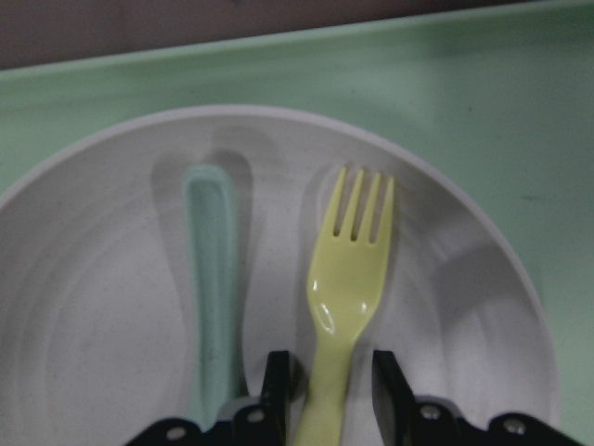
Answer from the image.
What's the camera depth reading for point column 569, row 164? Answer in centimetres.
Approximately 15.1 centimeters

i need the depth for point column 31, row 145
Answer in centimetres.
Approximately 14.4 centimeters

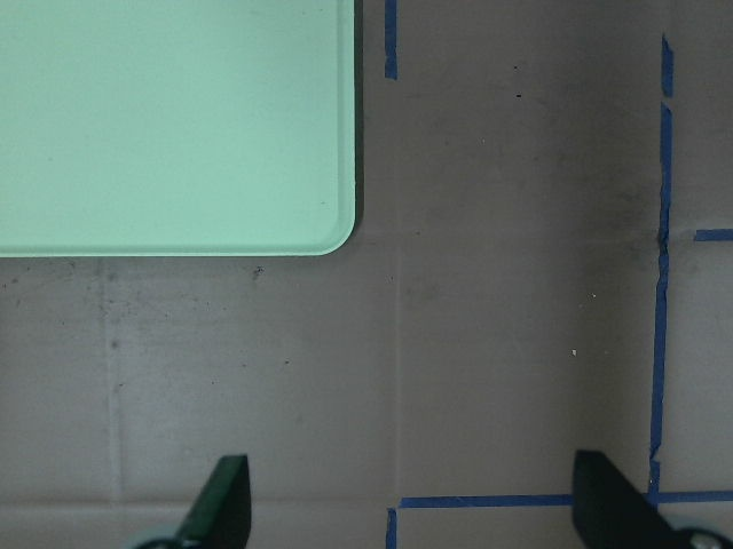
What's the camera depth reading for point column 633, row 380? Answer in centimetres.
Approximately 46.4 centimeters

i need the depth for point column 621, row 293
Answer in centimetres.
Approximately 45.9 centimeters

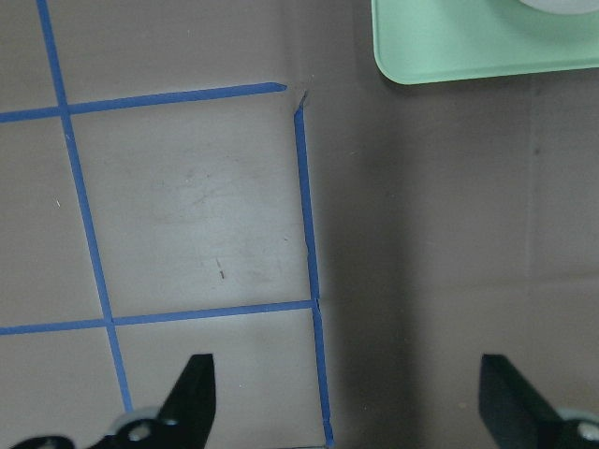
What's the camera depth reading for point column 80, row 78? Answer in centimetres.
Approximately 43.5 centimeters

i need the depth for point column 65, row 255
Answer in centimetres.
Approximately 47.3 centimeters

